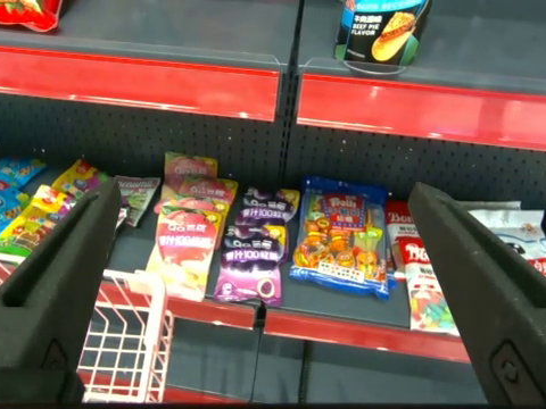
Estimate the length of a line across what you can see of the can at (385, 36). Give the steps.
Actual size ≈ 6.2 cm
Opposite edges: (337, 36), (420, 36)
Apparent size = 420 - 337 = 83 px
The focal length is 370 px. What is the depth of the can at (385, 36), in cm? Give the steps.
Depth = focal length * actual size / apparent size = 370 * 6.2 / 83 = 27.6 cm
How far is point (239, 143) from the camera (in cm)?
70.8
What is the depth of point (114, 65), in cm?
31.0
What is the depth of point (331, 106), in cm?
29.2
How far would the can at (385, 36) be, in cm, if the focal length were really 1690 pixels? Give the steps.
Depth = focal length * actual size / apparent size = 1690 * 6.2 / 83 = 126.2 cm
